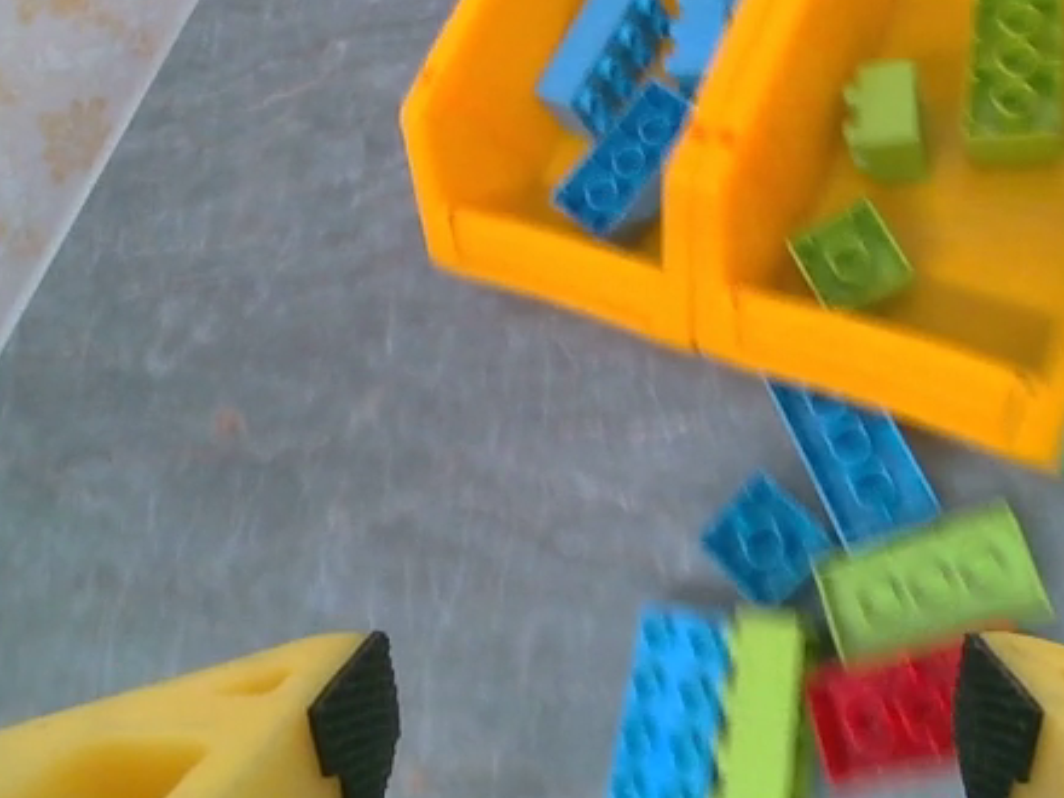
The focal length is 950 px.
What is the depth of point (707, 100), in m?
0.294
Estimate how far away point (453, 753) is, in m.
0.335
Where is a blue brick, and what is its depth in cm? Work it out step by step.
Position in the image: (675, 712)
Edges: (624, 715), (720, 727)
Size in pixels = √((720 - 624)² + (727 - 715)²) = 97 px
Physical size ≈ 3.2 cm
Depth = focal length · physical size / size in pixels = 950 · 3.2 / 97 = 31.3 cm
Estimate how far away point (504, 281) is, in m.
0.358
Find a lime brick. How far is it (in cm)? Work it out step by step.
Position in the image: (932, 579)
Edges: (826, 617), (1033, 558)
Size in pixels = √((1033 - 826)² + (617 - 558)²) = 215 px
Physical size ≈ 6.5 cm
Depth = focal length · physical size / size in pixels = 950 · 6.5 / 215 = 28.7 cm
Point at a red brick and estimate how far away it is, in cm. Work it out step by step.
Position in the image: (883, 704)
Edges: (884, 666), (905, 773)
Size in pixels = √((905 - 884)² + (773 - 666)²) = 109 px
Physical size ≈ 2.9 cm
Depth = focal length · physical size / size in pixels = 950 · 2.9 / 109 = 25.3 cm
